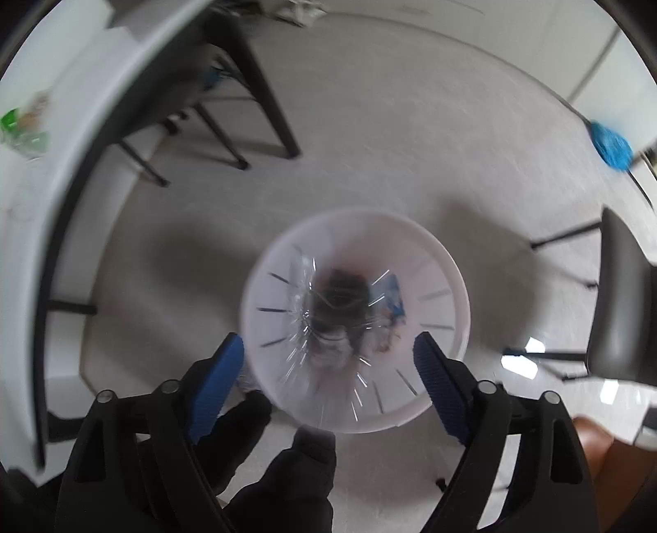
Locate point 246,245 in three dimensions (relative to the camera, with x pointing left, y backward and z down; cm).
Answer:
(28.4, -85.2, -8.5)

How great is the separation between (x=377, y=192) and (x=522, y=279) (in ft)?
2.091

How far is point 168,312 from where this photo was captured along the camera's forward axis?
0.843 m

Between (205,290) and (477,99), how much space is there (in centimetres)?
151.0

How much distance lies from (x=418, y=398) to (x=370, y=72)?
52.00 inches

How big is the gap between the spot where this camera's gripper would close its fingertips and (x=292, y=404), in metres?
0.176

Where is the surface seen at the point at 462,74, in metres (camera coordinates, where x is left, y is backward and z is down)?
(-0.732, -0.913, -1.065)

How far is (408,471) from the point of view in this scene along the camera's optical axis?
2.176 ft

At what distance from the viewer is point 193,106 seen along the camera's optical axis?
55.0 centimetres

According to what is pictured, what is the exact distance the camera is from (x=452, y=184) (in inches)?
32.27

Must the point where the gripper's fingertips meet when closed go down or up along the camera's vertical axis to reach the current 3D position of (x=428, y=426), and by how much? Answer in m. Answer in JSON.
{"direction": "down", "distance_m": 0.497}

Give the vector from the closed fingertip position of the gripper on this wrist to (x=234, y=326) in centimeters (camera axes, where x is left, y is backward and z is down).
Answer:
(32.0, -67.9, 15.7)

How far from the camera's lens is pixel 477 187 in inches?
31.85

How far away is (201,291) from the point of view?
84.1 cm

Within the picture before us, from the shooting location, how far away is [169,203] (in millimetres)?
926

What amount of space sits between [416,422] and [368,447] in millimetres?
183

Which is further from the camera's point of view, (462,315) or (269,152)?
(269,152)

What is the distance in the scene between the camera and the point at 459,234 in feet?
2.584

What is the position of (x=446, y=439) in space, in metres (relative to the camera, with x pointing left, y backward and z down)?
(-0.416, -0.672, 0.599)

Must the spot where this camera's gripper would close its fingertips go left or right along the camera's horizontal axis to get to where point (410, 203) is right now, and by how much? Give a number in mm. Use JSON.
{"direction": "right", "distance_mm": 284}

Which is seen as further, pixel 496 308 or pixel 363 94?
pixel 363 94

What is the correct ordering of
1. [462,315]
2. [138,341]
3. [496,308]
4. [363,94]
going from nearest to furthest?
1. [462,315]
2. [496,308]
3. [138,341]
4. [363,94]

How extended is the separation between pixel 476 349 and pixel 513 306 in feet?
0.703

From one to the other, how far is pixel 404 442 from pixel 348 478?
9.73 inches

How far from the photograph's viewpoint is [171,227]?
0.902 m

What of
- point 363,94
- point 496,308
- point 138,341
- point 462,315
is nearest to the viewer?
point 462,315

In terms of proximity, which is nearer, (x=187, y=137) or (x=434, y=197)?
(x=434, y=197)
